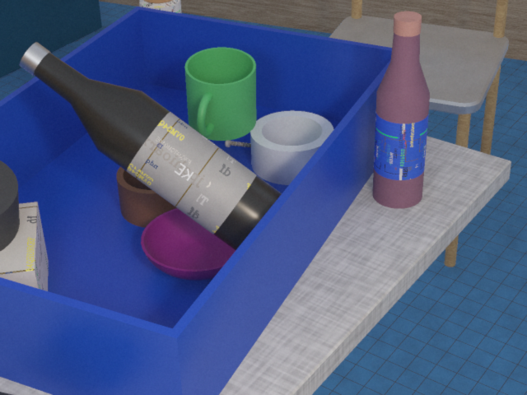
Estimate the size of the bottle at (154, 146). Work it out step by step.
Physical size ≈ 29.0 cm
Opposite edges: (25, 52), (258, 222)
Size in the image = √((258 − 25)² + (222 − 52)²) = 288 px
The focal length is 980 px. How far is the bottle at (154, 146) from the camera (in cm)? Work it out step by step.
Distance from the camera = focal length × physical size / size in the image = 980 × 29.0 / 288 = 98.7 cm
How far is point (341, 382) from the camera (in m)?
2.114
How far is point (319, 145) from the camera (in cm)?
118.9
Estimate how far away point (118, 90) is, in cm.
98.5
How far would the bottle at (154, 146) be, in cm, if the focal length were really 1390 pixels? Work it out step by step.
Distance from the camera = focal length × physical size / size in the image = 1390 × 29.0 / 288 = 140.0 cm
